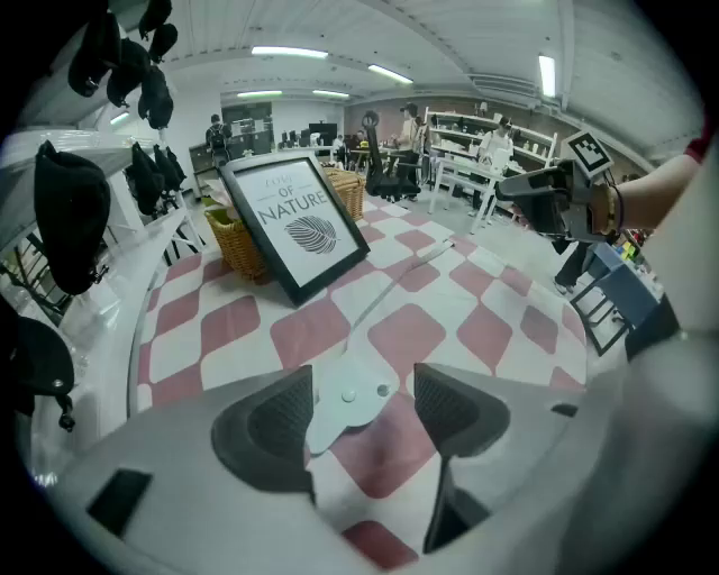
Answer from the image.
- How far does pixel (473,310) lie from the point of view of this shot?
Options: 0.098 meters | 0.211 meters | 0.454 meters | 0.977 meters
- 0.211 meters
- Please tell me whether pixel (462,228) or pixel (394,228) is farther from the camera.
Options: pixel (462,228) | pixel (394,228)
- pixel (462,228)
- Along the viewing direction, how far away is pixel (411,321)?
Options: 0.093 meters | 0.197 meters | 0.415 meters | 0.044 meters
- 0.197 meters
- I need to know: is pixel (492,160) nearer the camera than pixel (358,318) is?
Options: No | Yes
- No
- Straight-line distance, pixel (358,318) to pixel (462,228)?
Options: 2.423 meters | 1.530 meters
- 2.423 meters
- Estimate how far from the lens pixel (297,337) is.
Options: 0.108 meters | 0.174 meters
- 0.174 meters
